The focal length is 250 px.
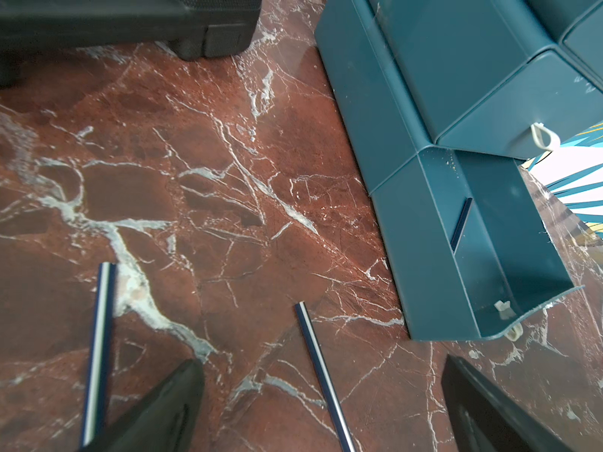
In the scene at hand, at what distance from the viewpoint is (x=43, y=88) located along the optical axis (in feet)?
0.525

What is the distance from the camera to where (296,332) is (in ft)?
0.543

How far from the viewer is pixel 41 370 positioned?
0.117 metres

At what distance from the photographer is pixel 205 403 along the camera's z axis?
0.134 metres

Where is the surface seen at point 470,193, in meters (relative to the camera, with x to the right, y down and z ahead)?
(0.222, -0.040, 0.314)

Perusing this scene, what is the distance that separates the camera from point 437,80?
0.165 meters

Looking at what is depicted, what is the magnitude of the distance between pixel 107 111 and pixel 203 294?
12.4cm

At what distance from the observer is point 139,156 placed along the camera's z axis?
0.550 ft

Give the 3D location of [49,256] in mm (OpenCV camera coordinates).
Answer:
(-120, 14, 132)

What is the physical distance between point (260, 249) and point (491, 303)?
25.7 cm

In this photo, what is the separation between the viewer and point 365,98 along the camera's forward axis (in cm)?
22.6

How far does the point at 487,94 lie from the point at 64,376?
0.820ft

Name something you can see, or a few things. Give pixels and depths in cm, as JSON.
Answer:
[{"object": "flat black case", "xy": [110, 23], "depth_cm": 15.0}, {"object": "dark pencil", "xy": [461, 226], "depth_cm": 27.7}]

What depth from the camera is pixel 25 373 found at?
0.378 ft

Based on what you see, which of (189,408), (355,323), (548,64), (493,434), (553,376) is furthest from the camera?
(553,376)

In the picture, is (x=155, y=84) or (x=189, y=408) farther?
(x=155, y=84)

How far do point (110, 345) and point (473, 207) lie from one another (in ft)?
1.203

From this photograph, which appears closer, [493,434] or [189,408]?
[493,434]
